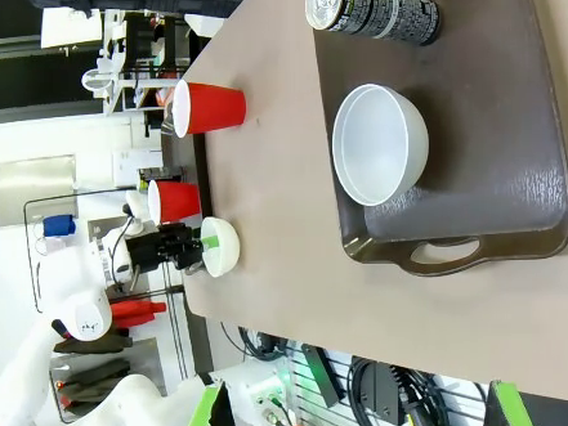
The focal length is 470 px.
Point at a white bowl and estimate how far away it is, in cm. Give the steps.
Pixel: (379, 135)
Endpoints: (380, 86), (380, 203)
Apparent size = 203 - 86 = 117 px
Physical size ≈ 11.1 cm
Distance from the camera = focal length * physical size / apparent size = 470 * 11.1 / 117 = 44.6 cm
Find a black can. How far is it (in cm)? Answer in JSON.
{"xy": [348, 5], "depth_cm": 32.8}
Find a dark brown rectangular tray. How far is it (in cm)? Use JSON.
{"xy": [493, 185], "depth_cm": 38.5}
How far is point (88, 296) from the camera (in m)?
0.733
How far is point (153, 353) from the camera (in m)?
4.295
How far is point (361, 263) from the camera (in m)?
0.562
